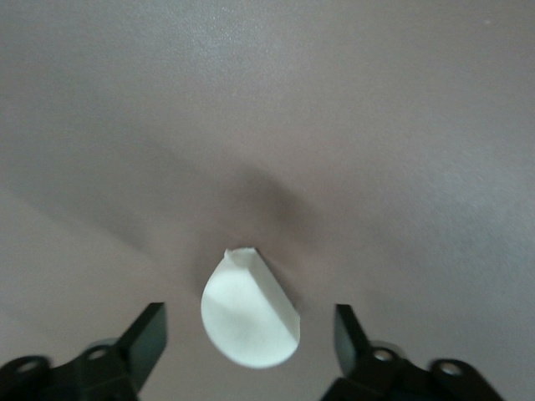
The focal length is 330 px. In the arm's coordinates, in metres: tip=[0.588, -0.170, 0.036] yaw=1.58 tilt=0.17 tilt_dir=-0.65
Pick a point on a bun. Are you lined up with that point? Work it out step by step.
Bun: at (249, 316)
Spot straight below the gripper: (251, 322)
Gap right in the image ≈ -0.001 m
Gap up in the image ≈ 0.004 m
Image right, in the arm's axes = (cos(yaw), sin(yaw)) = (cos(1.58), sin(1.58)) = (-0.009, 1.000)
Image up, in the arm's axes = (-sin(yaw), cos(yaw)) = (-1.000, -0.009)
Move = gap right × image right + gap up × image up = -0.001 × (-0.009, 1.000) + 0.004 × (-1.000, -0.009) = (-0.004, -0.001) m
Target = tip + move = (0.588, -0.170) + (-0.004, -0.001) = (0.584, -0.171) m
Distance to move = √((-0.004)² + (-0.001)²) = 0.004 m
Lined up (within 0.02 m)? 0.004 < 0.02, so yes
